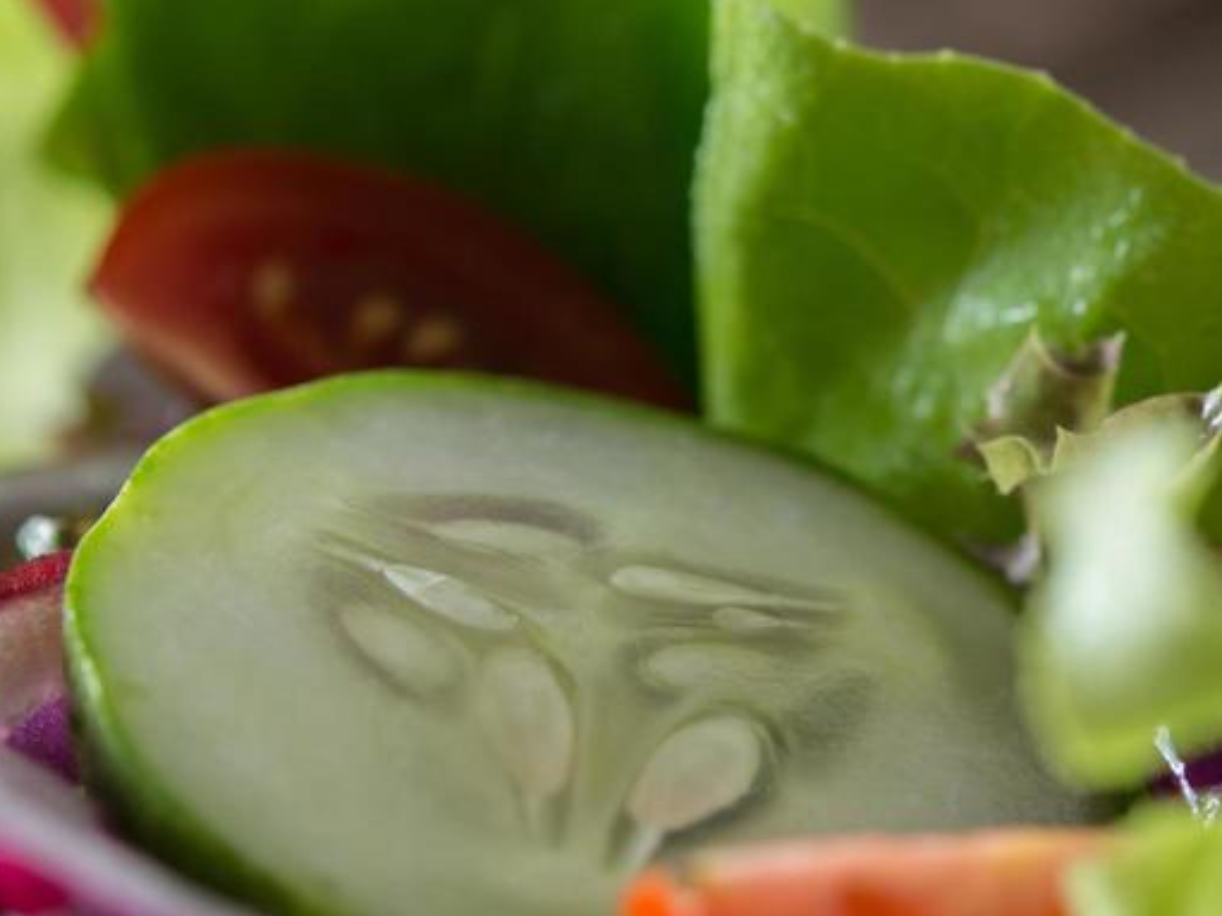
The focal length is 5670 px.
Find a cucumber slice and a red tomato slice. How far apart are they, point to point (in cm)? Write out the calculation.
Cucumber slice: pixel (524, 668), depth ≈ 25.7 cm
Red tomato slice: pixel (352, 285), depth ≈ 29.8 cm
Offset across the image ≈ 2.1 cm
Depth offset = 29.8 - 25.7 = 4.1 cm
Distance = sqrt(offset across the image^2 + depth offset^2) = sqrt(2.1^2 + 4.1^2) = 4.6 cm
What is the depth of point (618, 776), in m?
0.253
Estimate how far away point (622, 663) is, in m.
0.259
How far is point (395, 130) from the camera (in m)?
0.307
